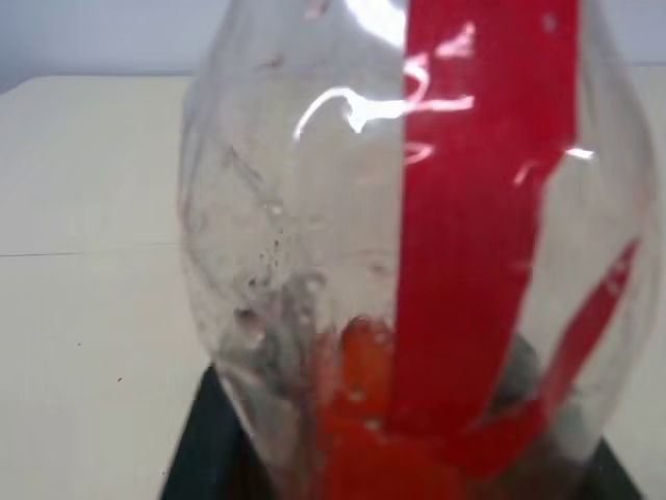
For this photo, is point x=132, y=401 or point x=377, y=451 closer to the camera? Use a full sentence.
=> Checking point x=132, y=401 against point x=377, y=451, the one with less depth is point x=377, y=451.
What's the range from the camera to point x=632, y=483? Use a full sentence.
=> Relative to the camera, point x=632, y=483 sits at a depth of 2.6 inches.
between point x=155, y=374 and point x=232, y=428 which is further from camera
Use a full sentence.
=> Of the pair point x=155, y=374 and point x=232, y=428, the one farther out is point x=155, y=374.
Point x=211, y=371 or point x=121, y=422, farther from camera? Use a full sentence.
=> Checking point x=211, y=371 against point x=121, y=422, the farther from the camera turns out to be point x=121, y=422.
